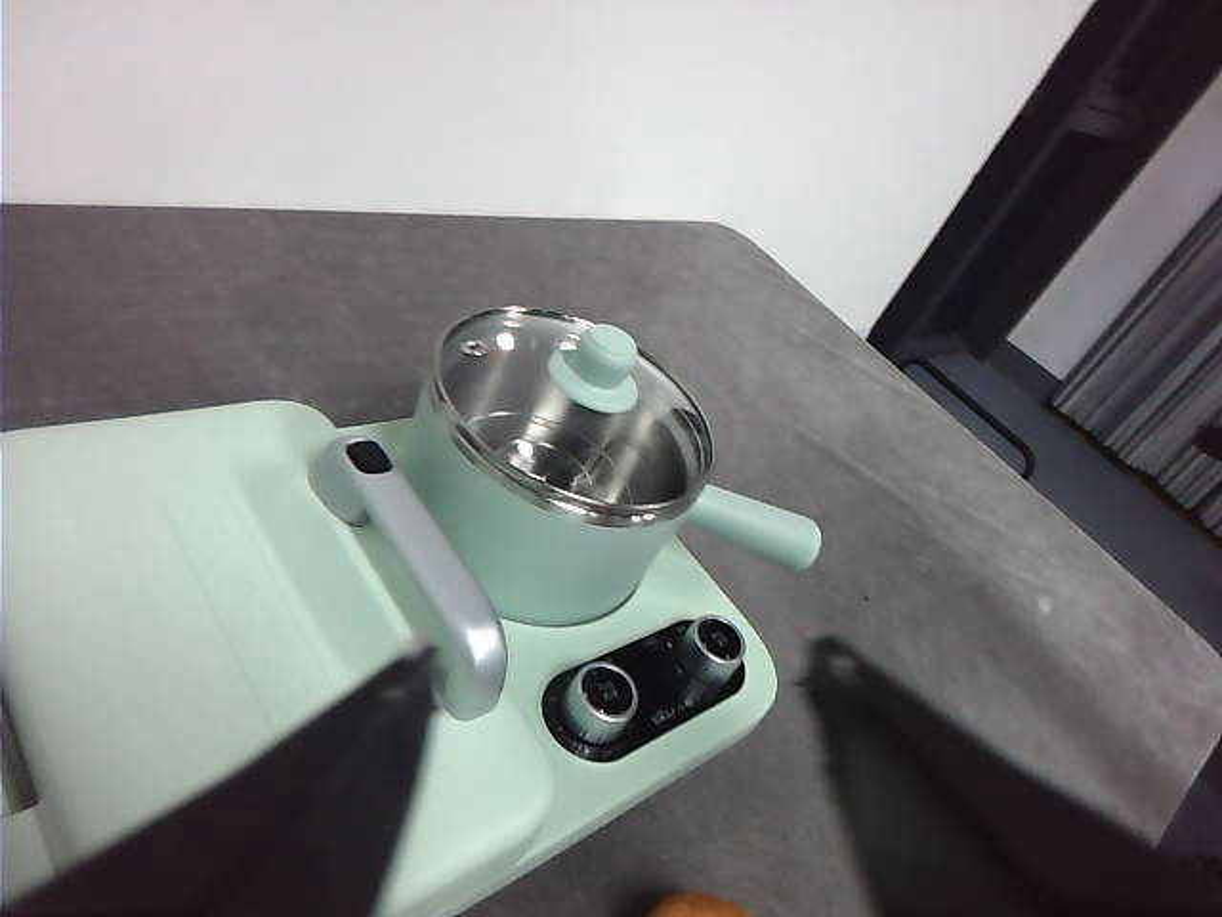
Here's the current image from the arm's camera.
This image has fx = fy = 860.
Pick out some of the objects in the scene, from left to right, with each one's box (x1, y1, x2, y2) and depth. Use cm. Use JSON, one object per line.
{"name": "mint green pot", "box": [390, 378, 821, 627], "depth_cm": 41.4}
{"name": "glass pot lid", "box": [430, 306, 712, 525], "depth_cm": 43.3}

